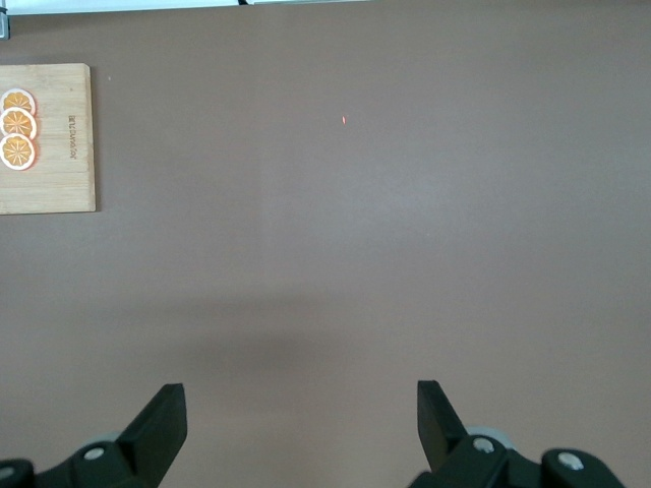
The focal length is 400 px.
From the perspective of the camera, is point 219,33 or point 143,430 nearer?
point 143,430

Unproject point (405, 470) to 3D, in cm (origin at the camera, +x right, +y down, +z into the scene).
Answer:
(12.7, 37.0, 64.2)

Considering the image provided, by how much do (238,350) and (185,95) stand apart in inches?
16.78

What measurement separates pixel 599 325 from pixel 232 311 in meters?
0.595

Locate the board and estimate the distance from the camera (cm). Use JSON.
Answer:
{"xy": [61, 173], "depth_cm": 63.4}

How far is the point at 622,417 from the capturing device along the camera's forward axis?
0.631m

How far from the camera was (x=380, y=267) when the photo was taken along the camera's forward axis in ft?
2.087

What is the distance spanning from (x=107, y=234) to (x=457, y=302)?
1.916ft

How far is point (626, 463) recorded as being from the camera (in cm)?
63.3

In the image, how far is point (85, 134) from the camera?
0.632 m

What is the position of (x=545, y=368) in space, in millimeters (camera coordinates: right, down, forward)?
(353, 199, 633)

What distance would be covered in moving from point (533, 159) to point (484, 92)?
0.133 m

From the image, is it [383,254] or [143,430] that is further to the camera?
[383,254]

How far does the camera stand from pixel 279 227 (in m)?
0.639

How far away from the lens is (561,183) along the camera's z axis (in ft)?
2.049

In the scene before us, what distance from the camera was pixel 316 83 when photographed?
632 millimetres

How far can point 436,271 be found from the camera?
634 millimetres
